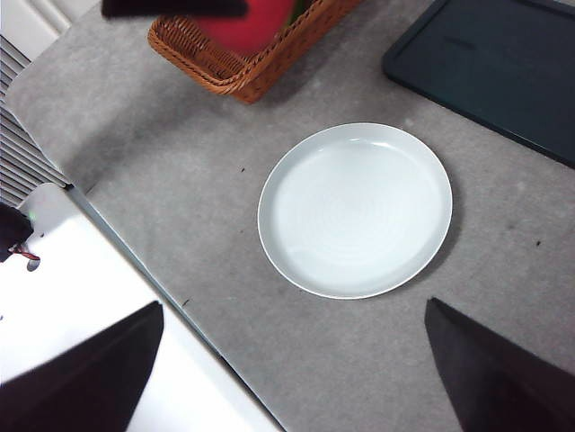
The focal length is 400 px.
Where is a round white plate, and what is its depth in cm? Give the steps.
Pixel: (354, 211)
Opposite edges: (258, 211), (451, 211)
Size in pixels = 451 - 258 = 193 px
True size: about 18.4 cm
Distance from the camera = focal length * true size / size in pixels = 400 * 18.4 / 193 = 38.1 cm
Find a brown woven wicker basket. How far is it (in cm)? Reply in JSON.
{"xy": [264, 65], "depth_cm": 44.3}
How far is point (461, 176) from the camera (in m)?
0.384
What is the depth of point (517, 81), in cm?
40.4
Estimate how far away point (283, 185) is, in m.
0.430
